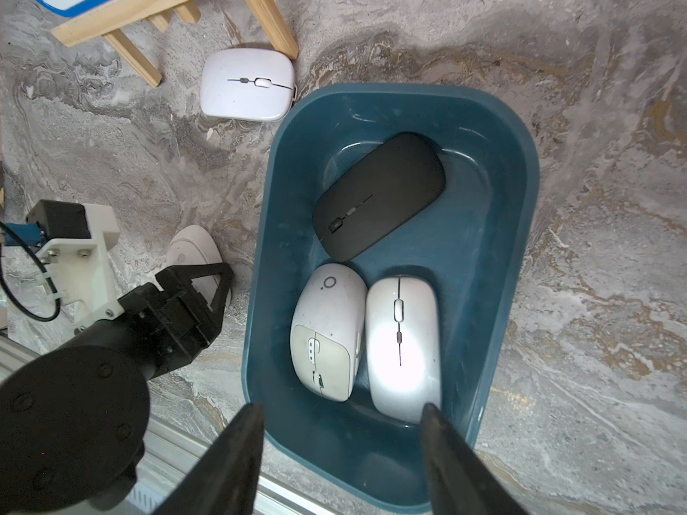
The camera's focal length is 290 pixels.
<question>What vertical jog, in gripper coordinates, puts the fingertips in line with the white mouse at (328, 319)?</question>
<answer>down: 0.058 meters</answer>
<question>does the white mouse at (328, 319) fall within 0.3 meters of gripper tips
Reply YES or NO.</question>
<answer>YES</answer>
